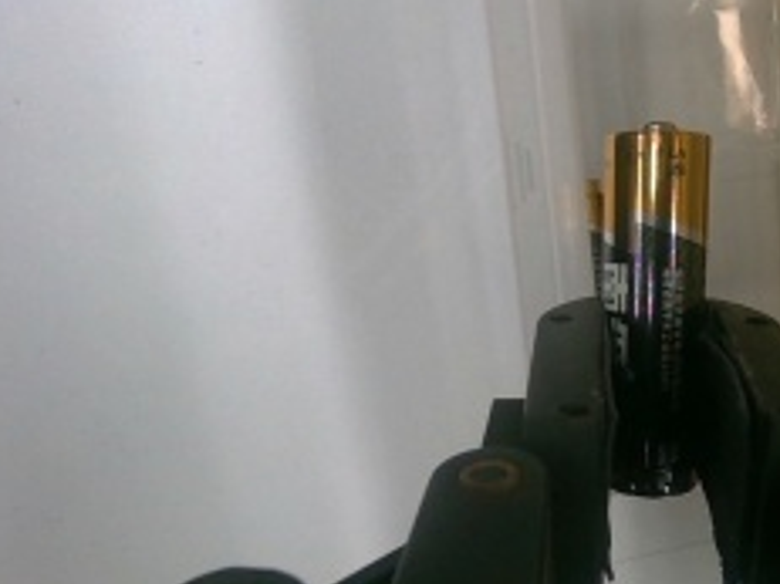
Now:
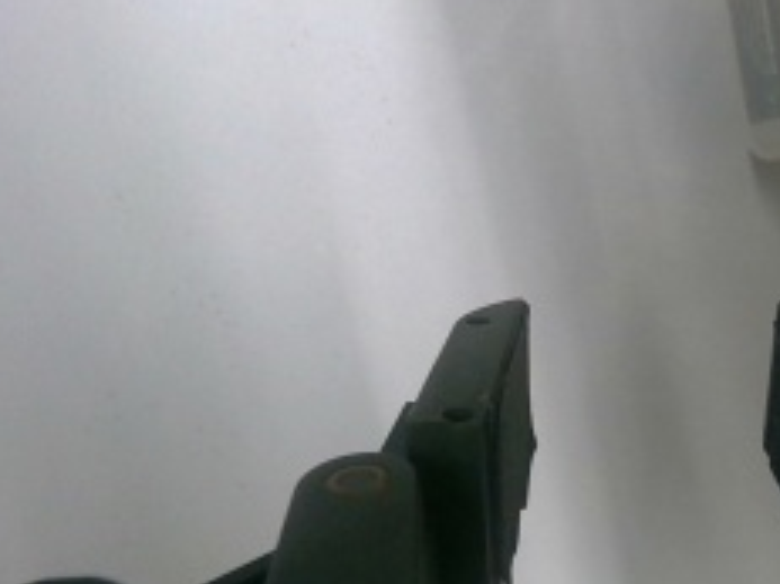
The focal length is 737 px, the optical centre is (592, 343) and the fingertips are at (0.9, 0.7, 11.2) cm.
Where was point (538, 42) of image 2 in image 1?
[411, 256]
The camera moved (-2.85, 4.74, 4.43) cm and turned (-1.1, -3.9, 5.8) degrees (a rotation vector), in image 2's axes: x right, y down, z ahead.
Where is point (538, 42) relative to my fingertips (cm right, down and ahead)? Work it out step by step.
Match in image 1: (411, 256)
Lens distortion: small
Corrected for the turn = (411, 256) rotated by (1.1, 3.9, -5.8) degrees = (455, 259)
Shift in y = 259 − 42 = 217 px
Pixels from centre = 259 − 343 = -84 px
Depth = (focal length × move down − pixels from centre × move ahead) / shift = (737 × 4.74 − (-84) × 4.43) / 217 = (3493.38 − (-372.12)) / 217 = 3865.5 / 217 = 17.8 cm
Right of the camera = (x − centre x) × depth / focal length = (538 − 592) × 17.8 / 737 = -1.3 cm
Down from the camera = (y − centre y) × depth / focal length = (42 − 343) × 17.8 / 737 = -7.3 cm
From the fingertips = (right, down, depth) − fingertips = (-1.3, -7.3, 17.8) − (0.9, 0.7, 11.2) = (-2.2, -8.0, 6.6) cm
Between the fingers? no
